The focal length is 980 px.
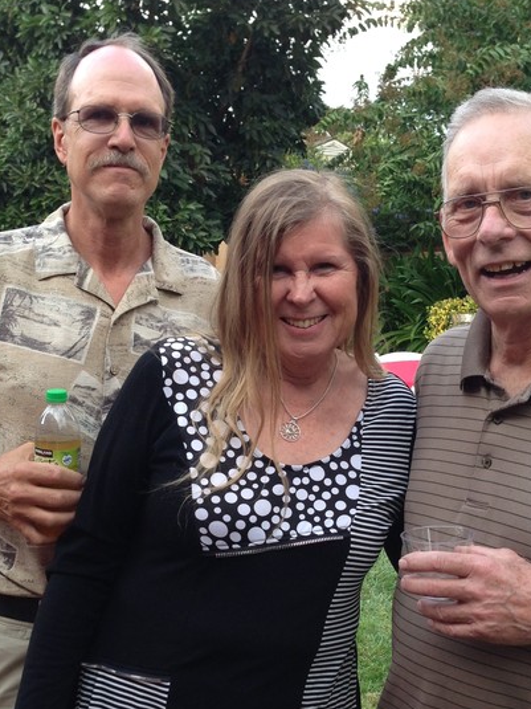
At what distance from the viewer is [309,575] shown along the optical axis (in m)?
1.89

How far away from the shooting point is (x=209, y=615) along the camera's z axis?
187cm

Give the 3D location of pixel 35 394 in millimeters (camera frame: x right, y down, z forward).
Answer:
(-537, 94, 2301)

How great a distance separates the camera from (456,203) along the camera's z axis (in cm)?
202

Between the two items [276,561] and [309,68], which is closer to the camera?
[276,561]

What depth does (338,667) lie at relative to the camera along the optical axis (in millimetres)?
1966

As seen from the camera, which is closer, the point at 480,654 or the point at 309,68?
the point at 480,654

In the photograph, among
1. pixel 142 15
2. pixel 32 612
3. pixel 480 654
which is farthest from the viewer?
pixel 142 15

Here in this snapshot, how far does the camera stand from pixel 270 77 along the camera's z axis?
1210 centimetres

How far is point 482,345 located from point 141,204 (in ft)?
3.04

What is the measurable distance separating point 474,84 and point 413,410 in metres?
10.1

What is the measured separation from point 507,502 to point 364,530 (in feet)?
0.97

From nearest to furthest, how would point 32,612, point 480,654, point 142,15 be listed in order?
point 480,654
point 32,612
point 142,15

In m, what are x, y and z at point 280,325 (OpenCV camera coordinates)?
(0.03, -0.06, 2.05)

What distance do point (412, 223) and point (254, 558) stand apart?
1075cm

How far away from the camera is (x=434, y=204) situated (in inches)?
459

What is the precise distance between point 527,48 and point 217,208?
3876 millimetres

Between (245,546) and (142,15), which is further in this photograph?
(142,15)

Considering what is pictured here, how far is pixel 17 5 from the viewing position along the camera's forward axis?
1138 cm

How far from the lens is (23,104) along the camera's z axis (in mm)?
11179

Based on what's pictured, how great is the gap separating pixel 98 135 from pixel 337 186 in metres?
0.63

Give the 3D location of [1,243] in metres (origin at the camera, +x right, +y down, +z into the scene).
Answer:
(-0.64, -0.27, 2.43)

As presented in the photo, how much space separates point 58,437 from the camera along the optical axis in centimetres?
214
